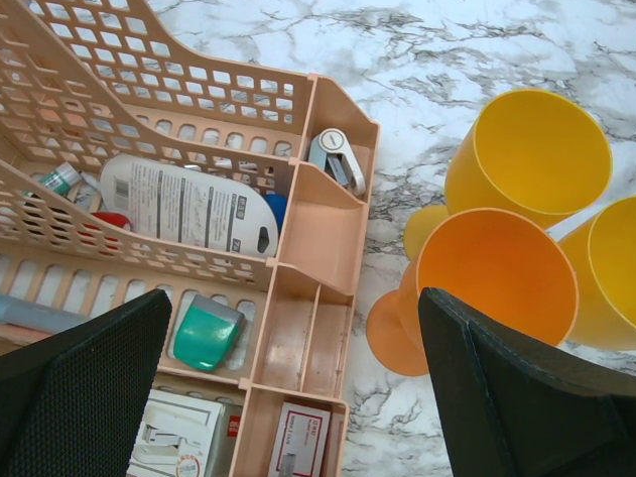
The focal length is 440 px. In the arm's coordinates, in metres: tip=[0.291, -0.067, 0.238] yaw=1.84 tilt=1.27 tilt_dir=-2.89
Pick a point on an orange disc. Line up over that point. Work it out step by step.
Orange disc: pixel (397, 354)
Where the gripper would land: (284, 369)
Offset right in the image ≈ 0.095 m
Offset up in the image ≈ 0.013 m
Image right, in the arm's axes = (cos(yaw), sin(yaw)) = (cos(1.84), sin(1.84)) = (-0.266, 0.964)
Image up, in the arm's axes = (-sin(yaw), cos(yaw)) = (-0.964, -0.266)
Move = offset right × image right + offset up × image up = 0.095 × (-0.266, 0.964) + 0.013 × (-0.964, -0.266) = (-0.038, 0.088) m
New position = tip + move = (0.291, -0.067) + (-0.038, 0.088) = (0.253, 0.021) m
Length of the move = √((-0.038)² + 0.088²) = 0.096 m
Lined up already (within 0.02 m)? 0.096 ≥ 0.02, so no
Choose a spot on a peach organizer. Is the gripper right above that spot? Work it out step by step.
Peach organizer: pixel (35, 82)
Where the gripper would land: (284, 369)
Offset right in the image ≈ -0.170 m
Offset up in the image ≈ 0.169 m
Image right, in the arm's axes = (cos(yaw), sin(yaw)) = (cos(1.84), sin(1.84)) = (-0.266, 0.964)
Image up, in the arm's axes = (-sin(yaw), cos(yaw)) = (-0.964, -0.266)
Move = offset right × image right + offset up × image up = -0.170 × (-0.266, 0.964) + 0.169 × (-0.964, -0.266) = (-0.118, -0.209) m
New position = tip + move = (0.291, -0.067) + (-0.118, -0.209) = (0.173, -0.276) m
Length of the move = √((-0.118)² + (-0.209)²) = 0.240 m
Lined up (within 0.02 m)? 0.240 ≥ 0.02, so no
